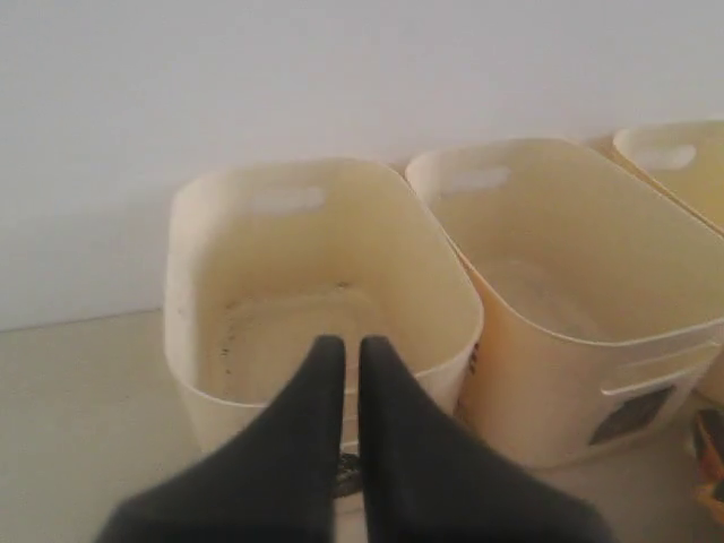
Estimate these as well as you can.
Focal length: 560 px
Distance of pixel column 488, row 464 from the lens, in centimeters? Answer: Around 6.9 cm.
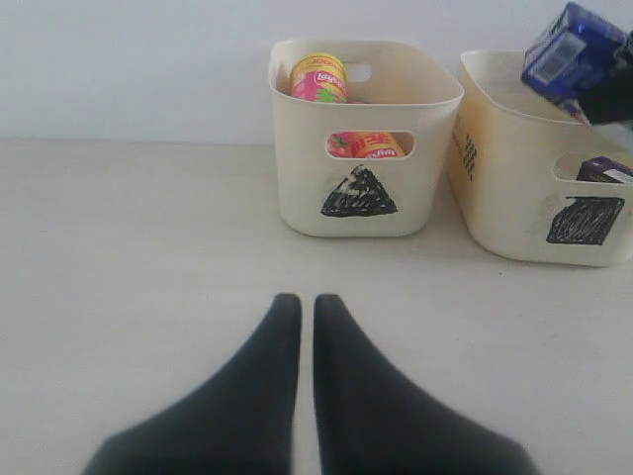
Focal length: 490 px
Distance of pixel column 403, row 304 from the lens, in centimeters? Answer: Around 41.4 cm.
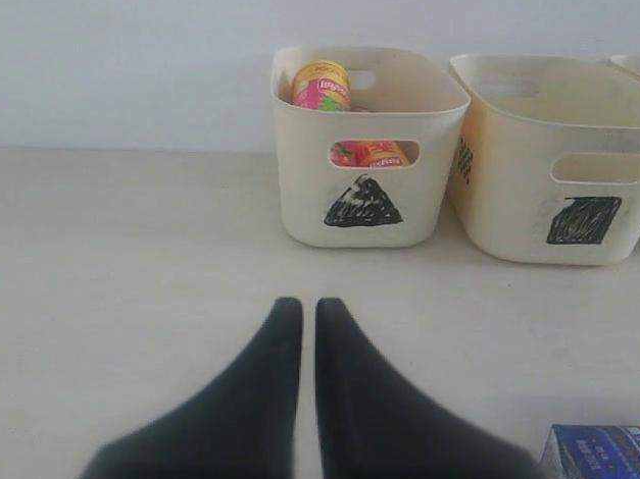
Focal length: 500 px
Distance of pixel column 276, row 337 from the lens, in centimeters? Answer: Around 9.4 cm.
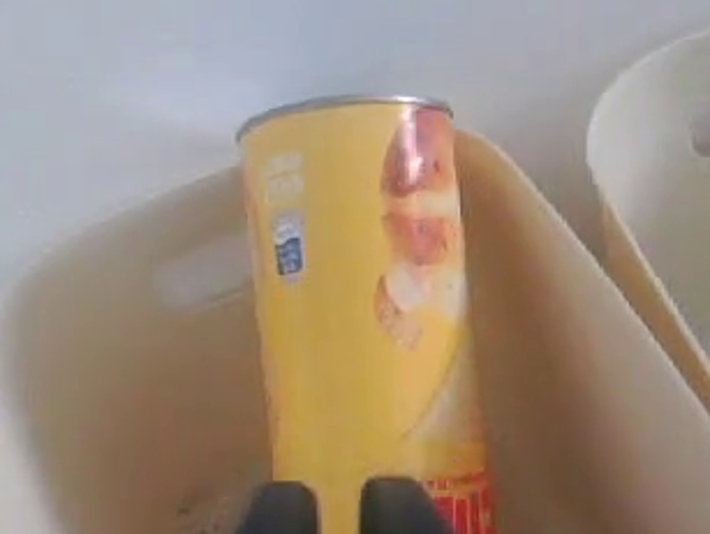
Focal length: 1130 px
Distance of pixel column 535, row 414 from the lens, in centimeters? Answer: Around 38.4 cm.
